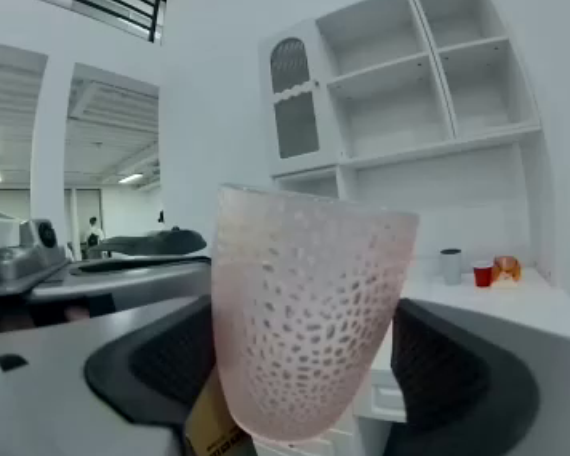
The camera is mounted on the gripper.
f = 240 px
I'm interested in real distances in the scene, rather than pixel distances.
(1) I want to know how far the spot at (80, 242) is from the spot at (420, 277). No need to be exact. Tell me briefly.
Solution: ~734 cm
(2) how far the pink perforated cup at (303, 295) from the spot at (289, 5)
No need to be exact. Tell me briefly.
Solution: ~166 cm
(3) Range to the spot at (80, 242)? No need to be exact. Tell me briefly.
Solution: Maybe 536 cm.
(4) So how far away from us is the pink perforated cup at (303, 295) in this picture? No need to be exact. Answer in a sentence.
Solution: It's about 7 cm away.
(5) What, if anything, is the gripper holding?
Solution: The gripper is holding a translucent, pale pink cup with a pattern of small spots.
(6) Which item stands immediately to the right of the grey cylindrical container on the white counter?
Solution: A small red cup
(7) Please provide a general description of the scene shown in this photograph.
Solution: The photograph shows a bright, white-walled interior with a gripper in the foreground and a tall white cabinet with mostly empty open shelves behind it. A few small objects rest on the counter to the right, while dark and grey equipment stands on the left. Through openings in the left wall, another room is visible with a person in the distance.
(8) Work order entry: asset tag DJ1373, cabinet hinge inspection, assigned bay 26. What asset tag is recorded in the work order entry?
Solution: DJ1373
